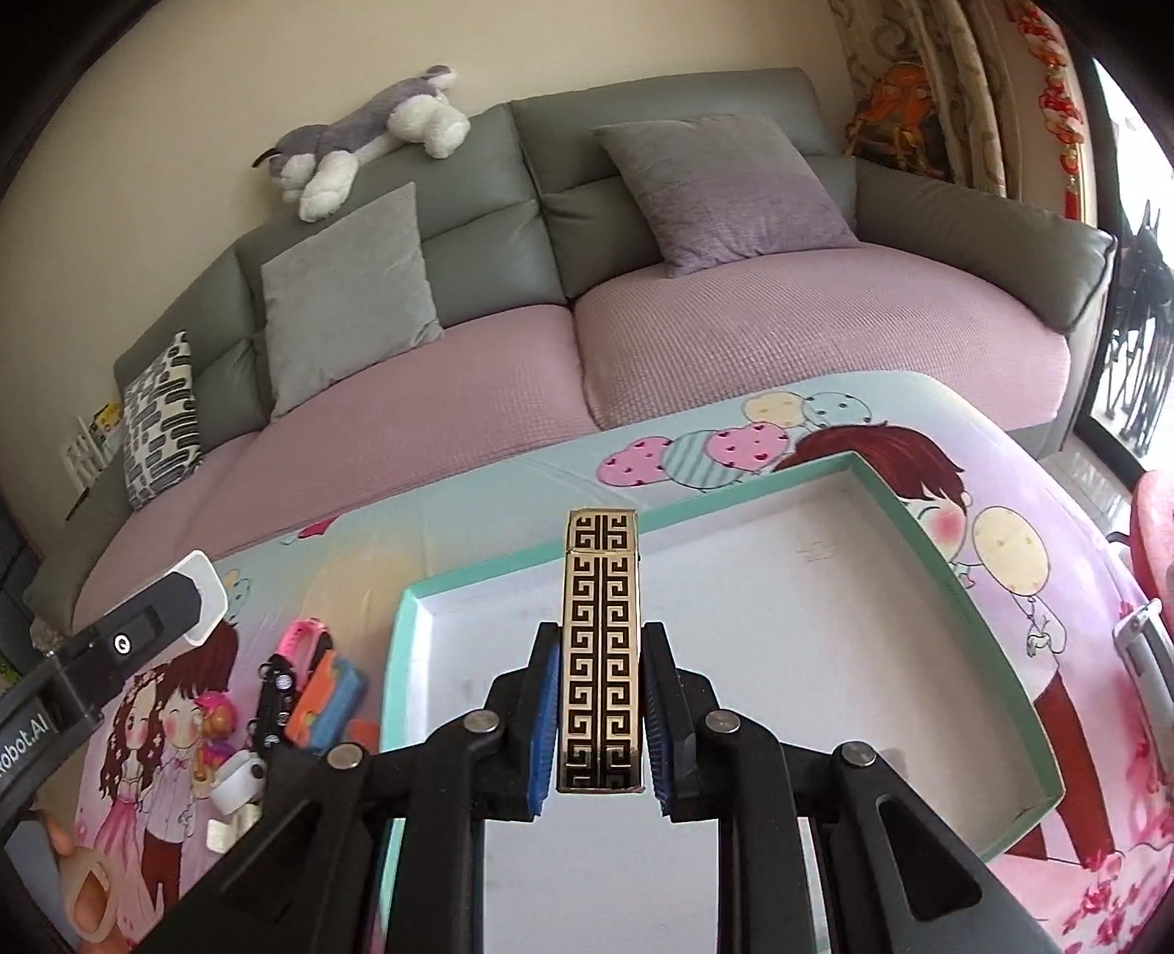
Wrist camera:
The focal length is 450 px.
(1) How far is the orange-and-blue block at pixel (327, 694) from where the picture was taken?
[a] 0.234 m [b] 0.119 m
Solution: [a] 0.234 m
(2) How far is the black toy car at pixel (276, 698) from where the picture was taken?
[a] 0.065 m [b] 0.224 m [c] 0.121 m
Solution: [b] 0.224 m
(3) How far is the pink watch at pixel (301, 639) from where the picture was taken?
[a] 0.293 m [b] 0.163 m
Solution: [a] 0.293 m
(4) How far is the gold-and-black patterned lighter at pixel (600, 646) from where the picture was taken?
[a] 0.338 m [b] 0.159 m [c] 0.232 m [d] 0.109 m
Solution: [d] 0.109 m
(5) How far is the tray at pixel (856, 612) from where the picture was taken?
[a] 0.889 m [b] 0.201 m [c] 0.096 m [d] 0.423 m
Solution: [b] 0.201 m
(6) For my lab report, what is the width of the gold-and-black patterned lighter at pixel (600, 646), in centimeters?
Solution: 1.9 cm
